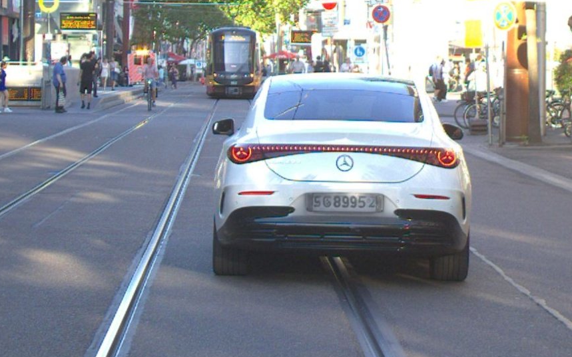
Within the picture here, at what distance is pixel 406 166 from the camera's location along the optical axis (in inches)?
593

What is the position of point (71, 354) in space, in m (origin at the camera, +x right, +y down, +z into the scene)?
(-1.12, 0.91, 11.98)

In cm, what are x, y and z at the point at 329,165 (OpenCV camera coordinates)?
(29, -8, 1506)

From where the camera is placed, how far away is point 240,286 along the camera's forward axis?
1558 centimetres

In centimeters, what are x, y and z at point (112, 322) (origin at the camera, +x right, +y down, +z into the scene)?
(-102, 84, 1346)

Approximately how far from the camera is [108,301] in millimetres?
14676

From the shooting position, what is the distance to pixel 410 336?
507 inches

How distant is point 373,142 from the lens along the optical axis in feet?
49.7

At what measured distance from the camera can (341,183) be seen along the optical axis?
15.1 meters

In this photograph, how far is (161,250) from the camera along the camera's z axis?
18999 millimetres

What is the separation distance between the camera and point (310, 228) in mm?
15009

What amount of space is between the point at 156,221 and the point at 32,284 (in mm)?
6472

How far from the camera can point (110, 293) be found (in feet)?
49.7
